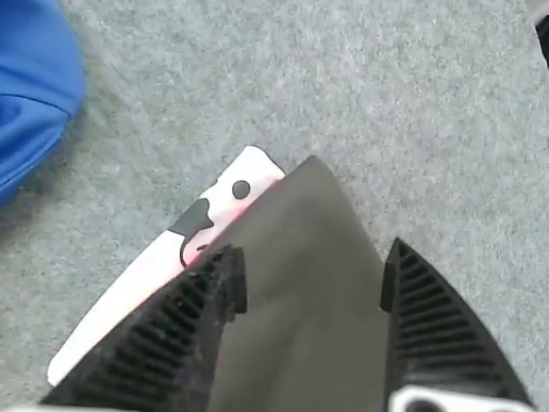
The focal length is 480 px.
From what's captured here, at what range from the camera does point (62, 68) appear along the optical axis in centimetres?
20.0

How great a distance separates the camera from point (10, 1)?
0.613 feet

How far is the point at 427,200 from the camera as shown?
0.304m

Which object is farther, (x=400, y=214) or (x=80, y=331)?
(x=400, y=214)

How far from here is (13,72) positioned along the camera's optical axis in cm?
19.3

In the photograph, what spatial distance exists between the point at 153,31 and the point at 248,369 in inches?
6.31

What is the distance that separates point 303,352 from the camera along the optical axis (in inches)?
9.36

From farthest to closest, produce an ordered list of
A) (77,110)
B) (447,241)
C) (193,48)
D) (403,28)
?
(447,241), (403,28), (193,48), (77,110)

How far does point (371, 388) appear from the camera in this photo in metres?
0.258

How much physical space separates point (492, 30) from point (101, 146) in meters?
0.244

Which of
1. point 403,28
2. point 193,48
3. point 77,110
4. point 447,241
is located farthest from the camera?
point 447,241

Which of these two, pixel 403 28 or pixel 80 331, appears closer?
pixel 80 331

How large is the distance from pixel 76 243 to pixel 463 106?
0.238 meters

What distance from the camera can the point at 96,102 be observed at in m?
0.217

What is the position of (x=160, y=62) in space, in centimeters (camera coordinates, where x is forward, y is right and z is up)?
(22.5, -5.3, 6.7)

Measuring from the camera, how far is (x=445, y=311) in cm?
10.4

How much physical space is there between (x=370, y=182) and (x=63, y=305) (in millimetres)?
176

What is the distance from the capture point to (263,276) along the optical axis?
21.8cm

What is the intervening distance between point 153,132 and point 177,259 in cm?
6.1

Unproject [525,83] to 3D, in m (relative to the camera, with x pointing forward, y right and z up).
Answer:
(0.320, 0.166, 0.081)

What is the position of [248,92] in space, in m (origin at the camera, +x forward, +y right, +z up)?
(0.245, -0.013, 0.058)

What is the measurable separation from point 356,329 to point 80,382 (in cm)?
18.5
